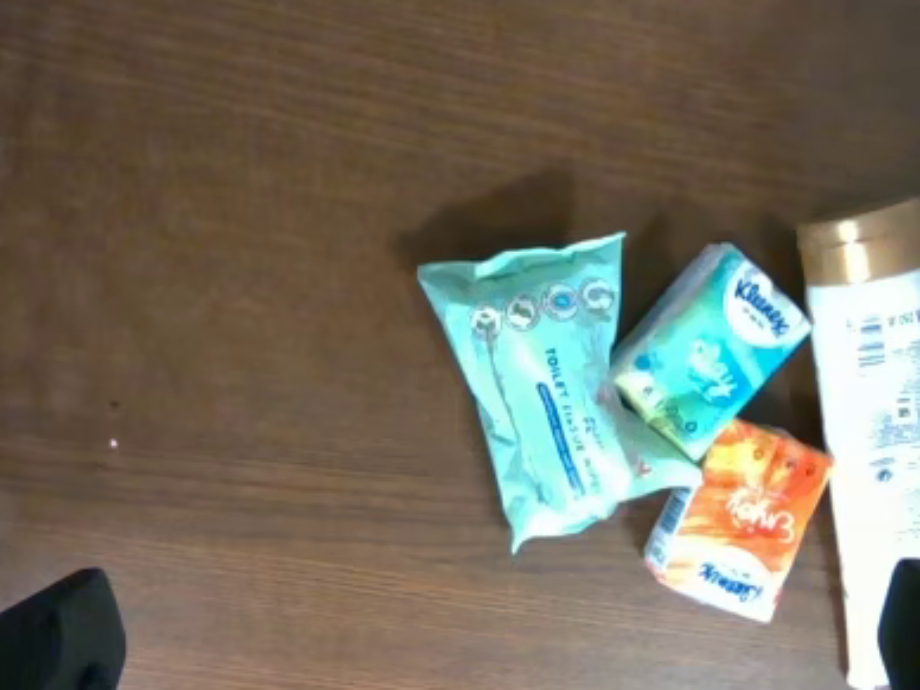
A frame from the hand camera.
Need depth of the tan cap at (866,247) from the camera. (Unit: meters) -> roughly 0.313 m
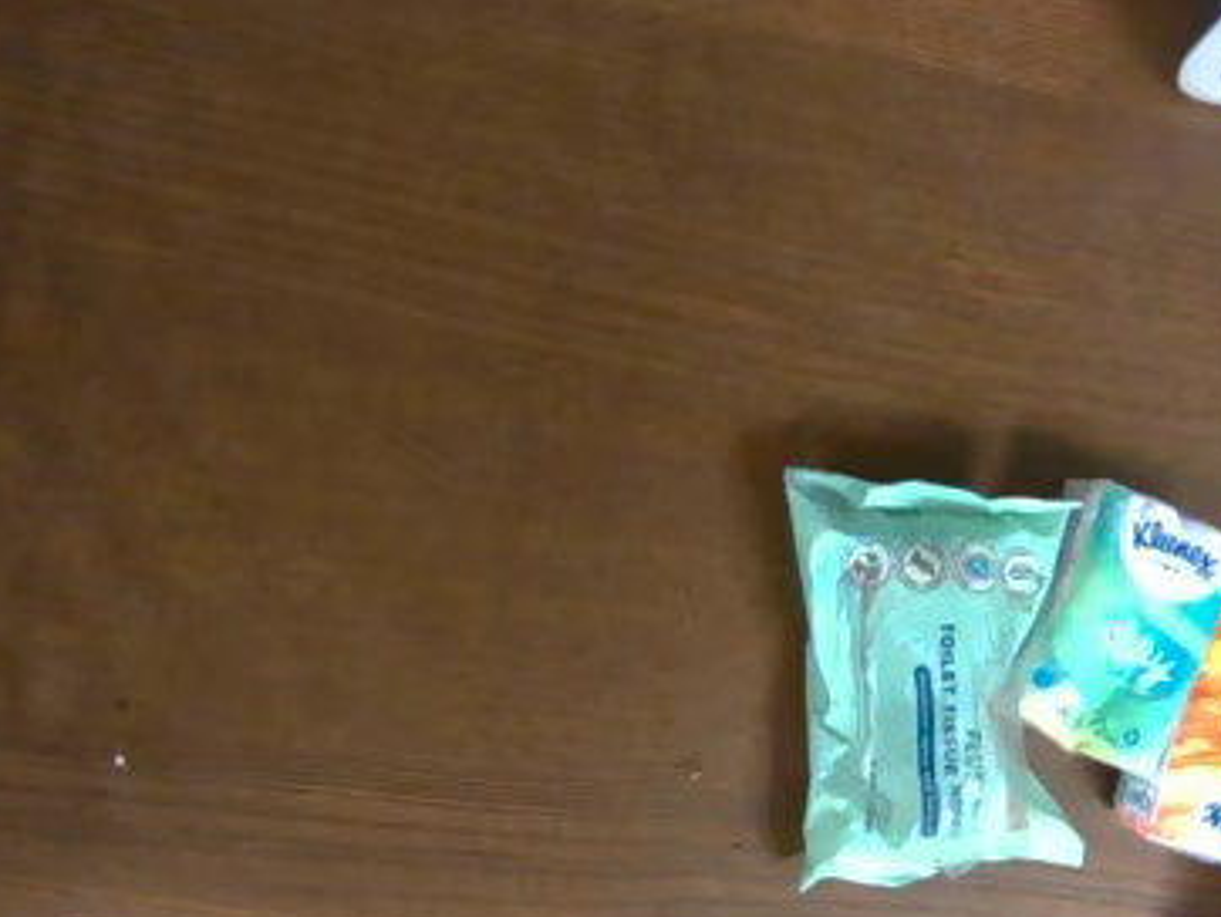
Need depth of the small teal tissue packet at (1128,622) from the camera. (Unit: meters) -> roughly 0.313 m
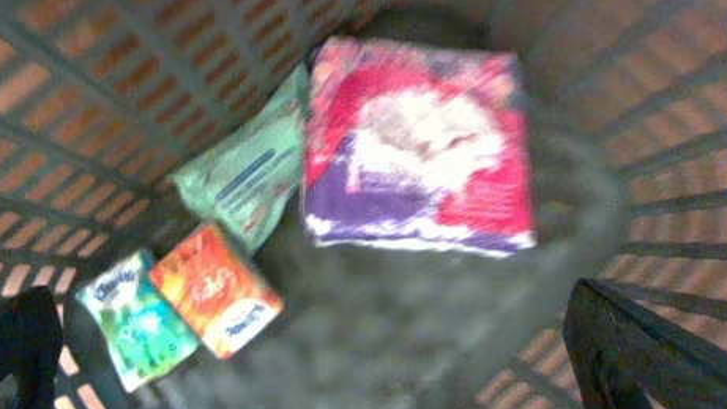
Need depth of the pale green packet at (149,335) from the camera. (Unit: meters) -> roughly 0.321 m
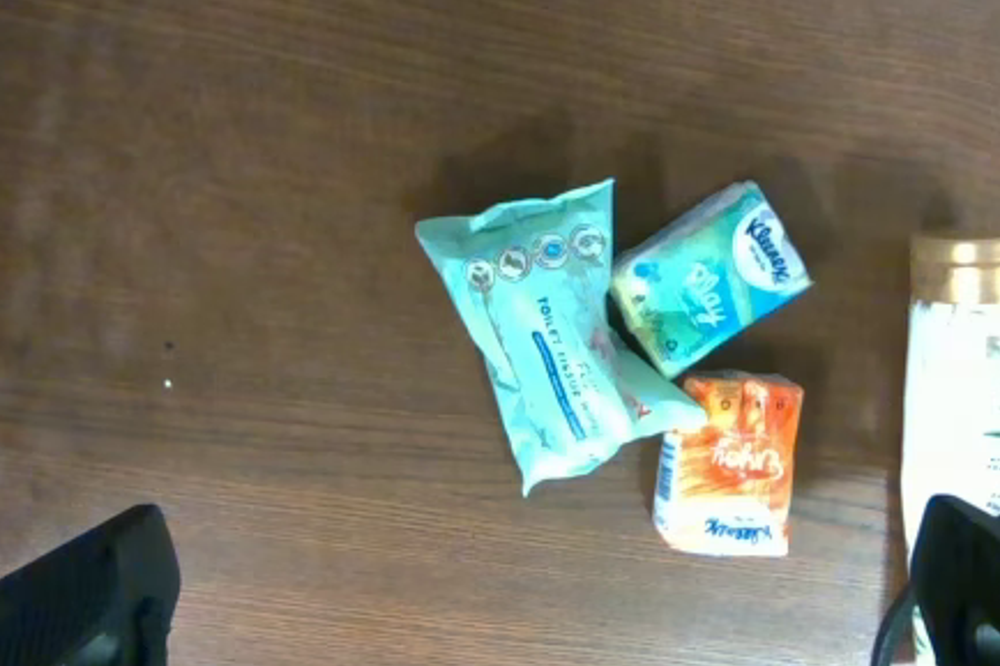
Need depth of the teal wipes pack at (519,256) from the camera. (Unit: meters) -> roughly 0.293 m
